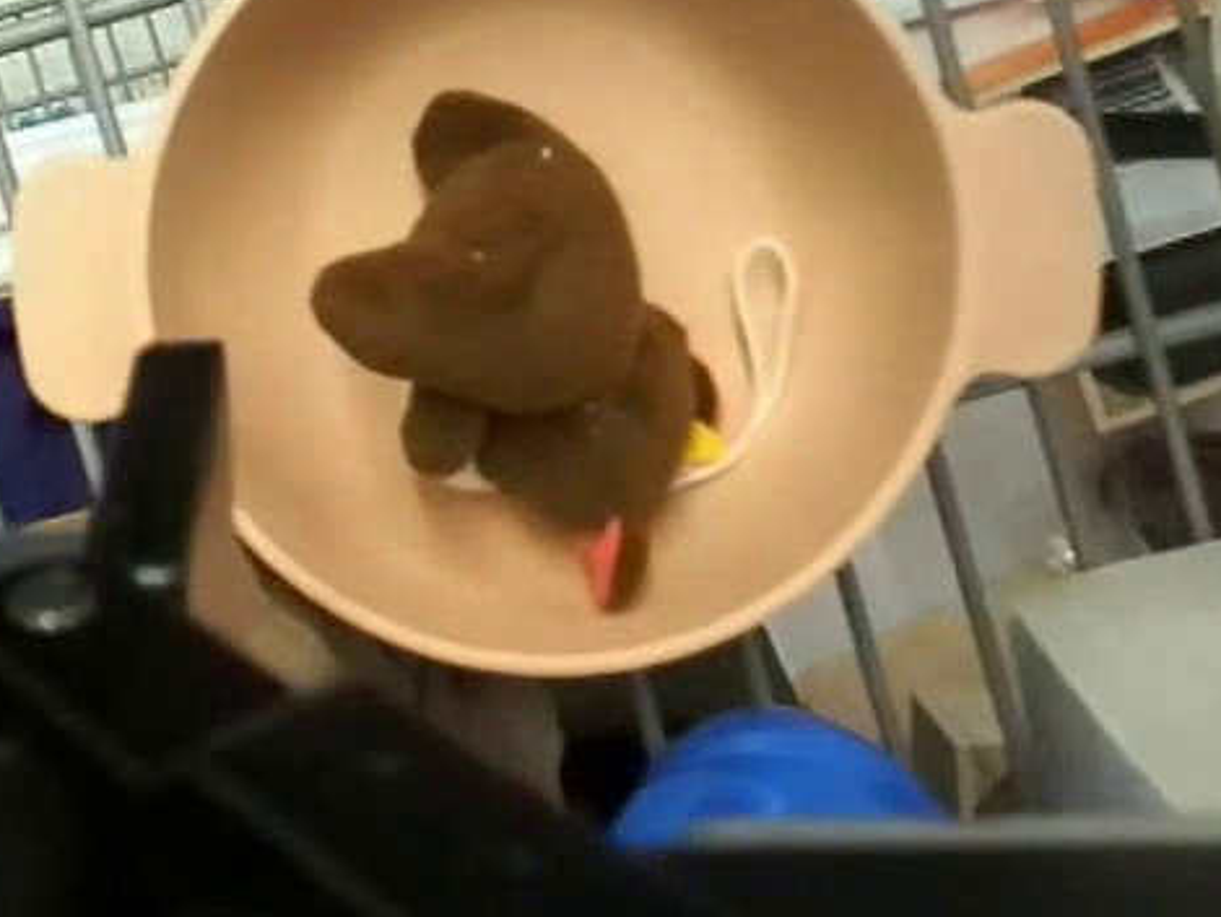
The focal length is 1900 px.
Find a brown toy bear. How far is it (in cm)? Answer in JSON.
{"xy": [492, 310], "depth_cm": 26.1}
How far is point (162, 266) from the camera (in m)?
0.272
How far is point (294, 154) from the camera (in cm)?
29.6
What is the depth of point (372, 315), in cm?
26.2
